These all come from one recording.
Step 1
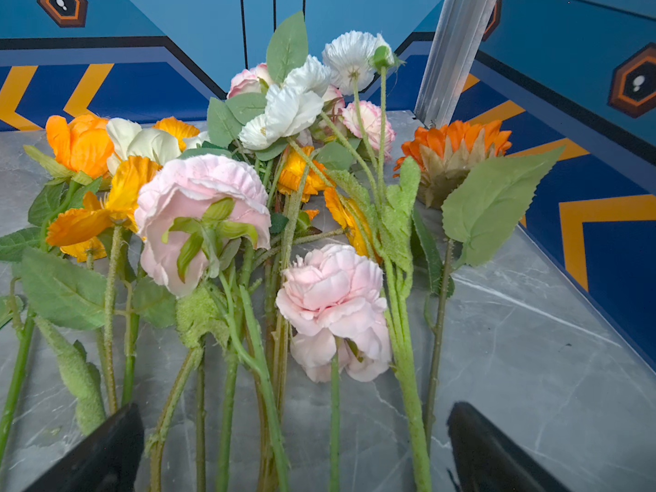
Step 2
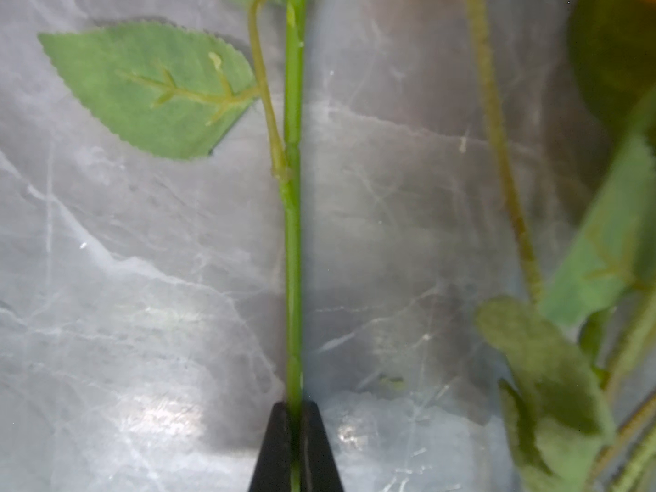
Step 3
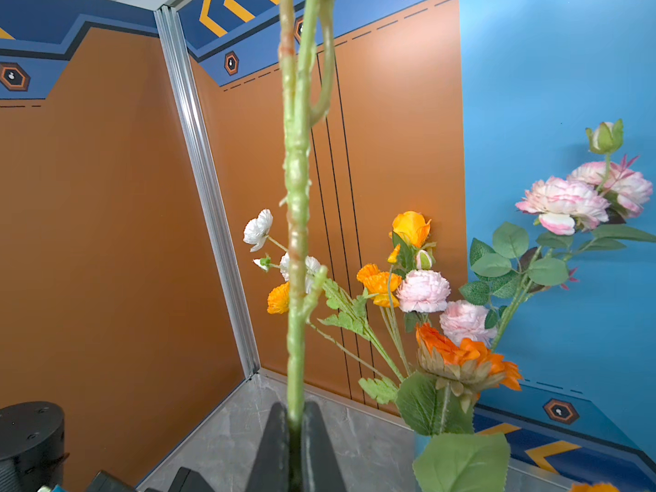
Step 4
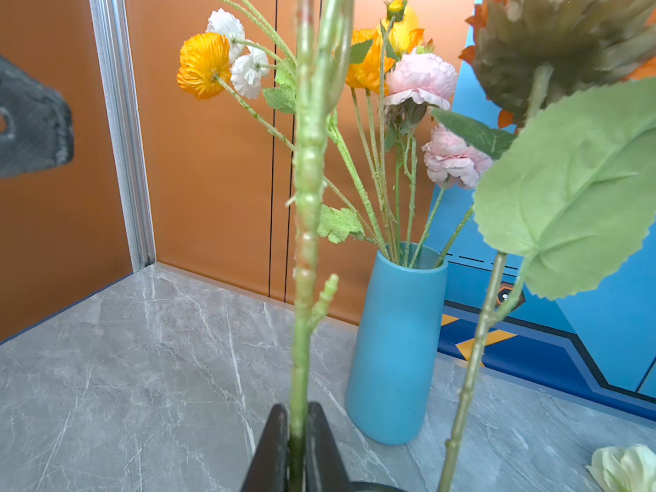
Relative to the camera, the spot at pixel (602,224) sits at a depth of 0.13 m.
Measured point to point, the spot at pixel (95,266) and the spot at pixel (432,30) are 0.74 m apart.
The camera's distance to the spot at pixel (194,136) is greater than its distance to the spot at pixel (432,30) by 0.16 m.
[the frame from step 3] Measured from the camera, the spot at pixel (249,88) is 0.67 m away.
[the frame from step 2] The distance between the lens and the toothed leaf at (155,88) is 0.08 m.
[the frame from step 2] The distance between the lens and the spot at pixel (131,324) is 0.09 m.
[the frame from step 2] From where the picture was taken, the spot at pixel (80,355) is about 0.09 m away.
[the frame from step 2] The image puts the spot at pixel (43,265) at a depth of 0.08 m.
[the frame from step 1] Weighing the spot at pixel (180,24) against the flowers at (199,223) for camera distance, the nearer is the flowers at (199,223).
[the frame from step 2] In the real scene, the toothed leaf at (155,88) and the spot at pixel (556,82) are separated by 0.11 m, point to point.
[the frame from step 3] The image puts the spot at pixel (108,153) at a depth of 0.60 m.
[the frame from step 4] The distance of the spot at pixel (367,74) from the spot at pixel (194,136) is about 0.43 m.
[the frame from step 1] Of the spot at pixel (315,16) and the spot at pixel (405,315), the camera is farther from the spot at pixel (315,16).
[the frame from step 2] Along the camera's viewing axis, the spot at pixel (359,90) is 0.09 m out.
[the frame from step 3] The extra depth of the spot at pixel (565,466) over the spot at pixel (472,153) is 0.09 m.
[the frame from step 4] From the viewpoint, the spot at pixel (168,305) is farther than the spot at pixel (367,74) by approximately 0.27 m.
